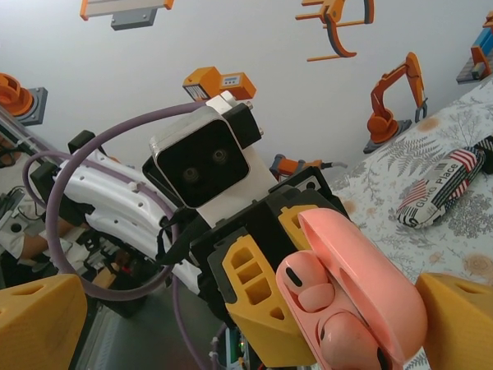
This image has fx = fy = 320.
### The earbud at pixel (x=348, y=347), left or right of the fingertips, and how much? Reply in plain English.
Measured sideways from the fingers, the position of the earbud at pixel (x=348, y=347) is 0.028 meters to the right.

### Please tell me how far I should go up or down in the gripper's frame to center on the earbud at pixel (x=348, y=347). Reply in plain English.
The vertical component of the earbud at pixel (x=348, y=347)'s offset from the gripper axis, in the wrist image, is 0.011 meters down.

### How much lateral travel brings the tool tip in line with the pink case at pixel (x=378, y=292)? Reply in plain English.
The off-center distance of the pink case from the gripper centerline is 0.035 meters to the right.

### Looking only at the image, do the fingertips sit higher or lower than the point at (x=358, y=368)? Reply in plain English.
In the image, the fingertips appear higher than the point at (x=358, y=368).

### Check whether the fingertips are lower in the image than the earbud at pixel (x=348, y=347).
No.

